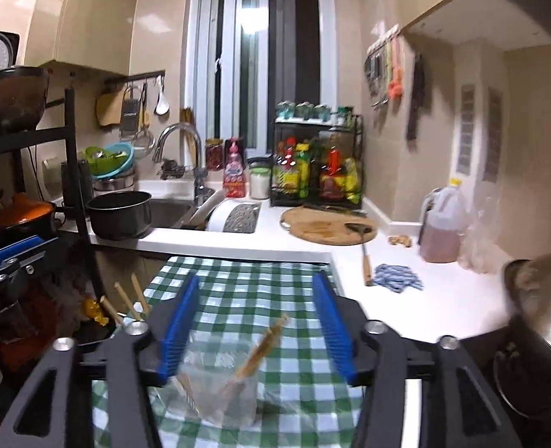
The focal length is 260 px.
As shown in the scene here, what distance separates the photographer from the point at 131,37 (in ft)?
3.213

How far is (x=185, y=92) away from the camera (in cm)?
117.5

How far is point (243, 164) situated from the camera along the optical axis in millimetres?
1202

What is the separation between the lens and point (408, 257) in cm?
71.5

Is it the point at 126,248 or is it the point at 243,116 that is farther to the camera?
the point at 243,116

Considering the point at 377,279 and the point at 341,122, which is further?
the point at 341,122

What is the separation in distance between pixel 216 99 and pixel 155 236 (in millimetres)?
840

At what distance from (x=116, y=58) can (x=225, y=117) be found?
67.5cm

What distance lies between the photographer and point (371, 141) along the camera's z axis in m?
1.006

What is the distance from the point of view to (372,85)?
0.917m

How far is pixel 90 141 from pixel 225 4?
1.067m

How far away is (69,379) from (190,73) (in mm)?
1446

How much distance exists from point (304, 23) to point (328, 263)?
1.181 m

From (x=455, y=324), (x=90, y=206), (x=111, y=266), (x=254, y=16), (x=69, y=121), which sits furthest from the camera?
(x=254, y=16)

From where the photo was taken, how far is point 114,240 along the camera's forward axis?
27.97 inches

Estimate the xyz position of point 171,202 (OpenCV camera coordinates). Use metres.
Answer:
(-0.498, -0.100, 1.189)

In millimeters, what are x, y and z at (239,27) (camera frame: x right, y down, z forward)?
(-169, -1028, 1082)

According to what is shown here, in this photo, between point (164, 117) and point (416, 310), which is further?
point (164, 117)

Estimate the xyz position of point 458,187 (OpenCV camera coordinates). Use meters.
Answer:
(0.536, -0.100, 0.620)

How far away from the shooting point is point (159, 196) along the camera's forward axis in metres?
1.246

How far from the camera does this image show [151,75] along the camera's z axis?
3.519 ft

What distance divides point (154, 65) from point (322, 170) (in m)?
1.004

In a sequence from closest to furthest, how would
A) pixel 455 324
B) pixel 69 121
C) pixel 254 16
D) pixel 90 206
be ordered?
pixel 455 324 → pixel 69 121 → pixel 90 206 → pixel 254 16
